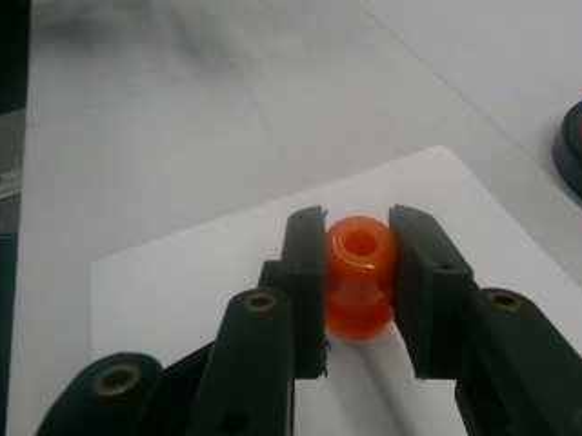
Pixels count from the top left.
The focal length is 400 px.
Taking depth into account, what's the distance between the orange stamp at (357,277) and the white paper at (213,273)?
2.7 in
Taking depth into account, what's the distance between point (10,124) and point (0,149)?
4.6 in
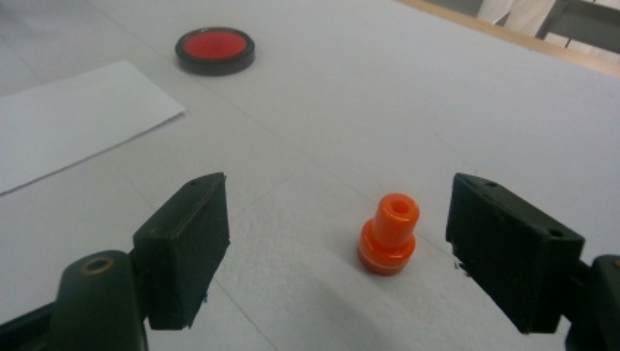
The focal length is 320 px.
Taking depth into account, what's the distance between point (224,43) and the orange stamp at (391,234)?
9.1 in
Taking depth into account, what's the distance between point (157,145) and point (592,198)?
11.0 in
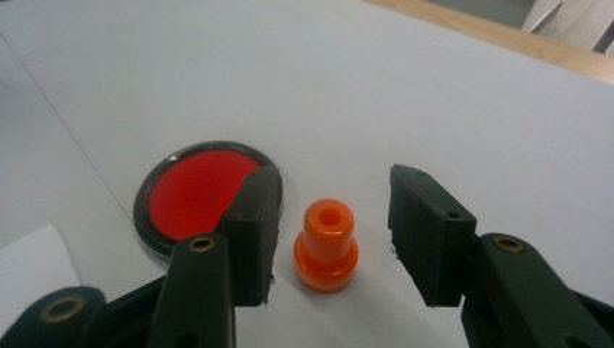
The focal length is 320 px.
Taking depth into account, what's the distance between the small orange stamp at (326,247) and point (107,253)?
4.2 in
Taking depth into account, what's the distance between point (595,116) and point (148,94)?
11.7 in
